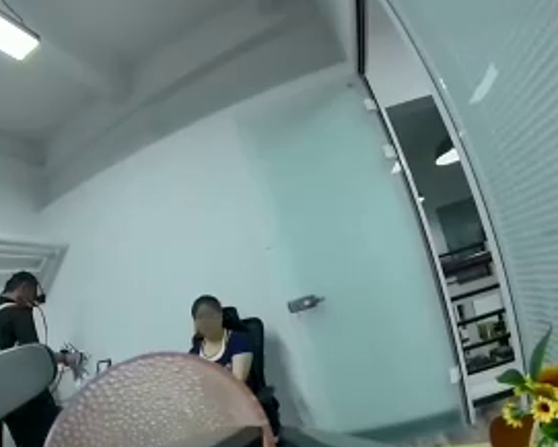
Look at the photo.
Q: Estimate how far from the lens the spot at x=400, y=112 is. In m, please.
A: approximately 2.05 metres
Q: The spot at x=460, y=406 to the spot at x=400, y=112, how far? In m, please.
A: approximately 1.91 metres
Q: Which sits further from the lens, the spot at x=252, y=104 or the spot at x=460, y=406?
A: the spot at x=252, y=104
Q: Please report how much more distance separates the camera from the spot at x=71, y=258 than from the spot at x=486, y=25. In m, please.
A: approximately 1.72 metres
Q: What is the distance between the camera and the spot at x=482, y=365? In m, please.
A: approximately 1.76 metres
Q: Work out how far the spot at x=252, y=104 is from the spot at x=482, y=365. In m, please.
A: approximately 2.37 metres
